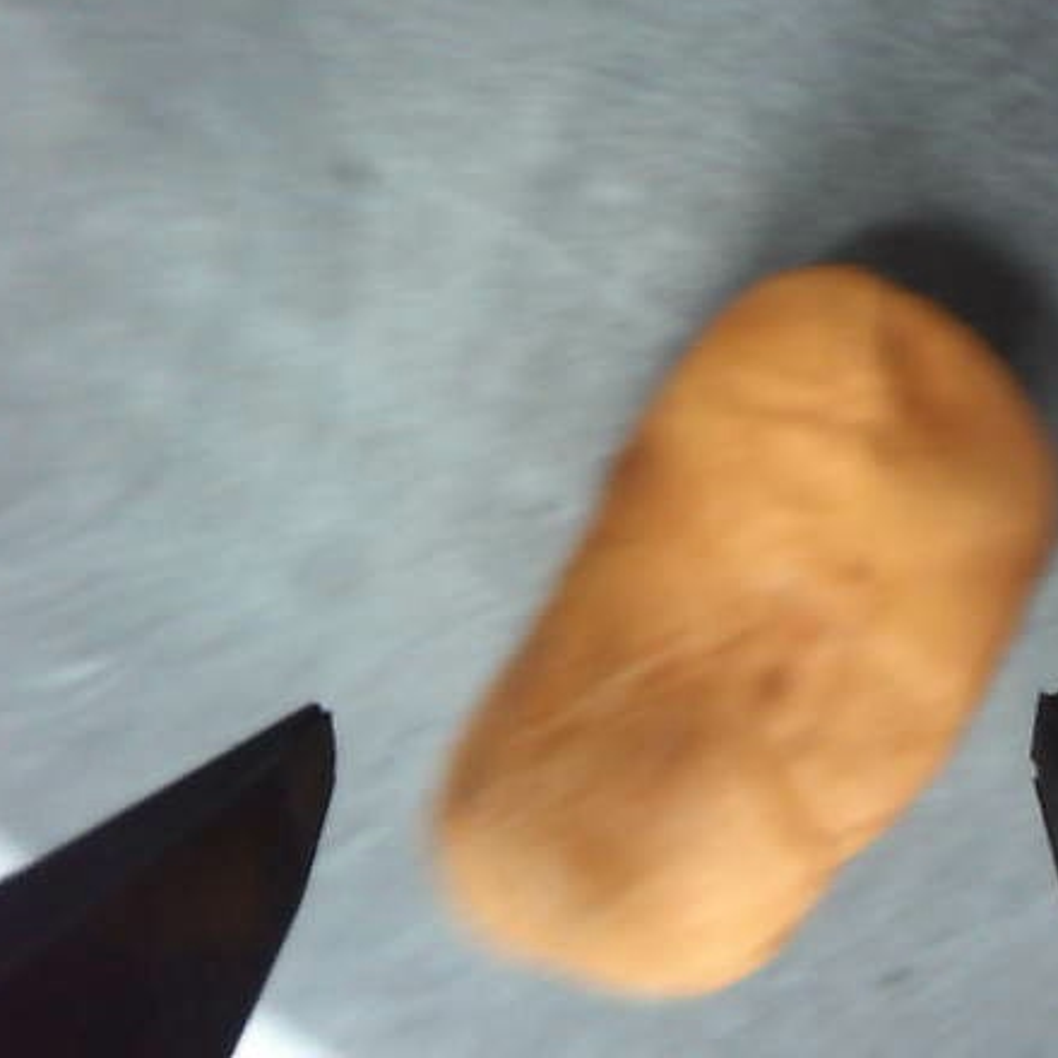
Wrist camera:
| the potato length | 0.087 metres |
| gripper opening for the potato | 0.048 metres |
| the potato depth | 0.117 metres |
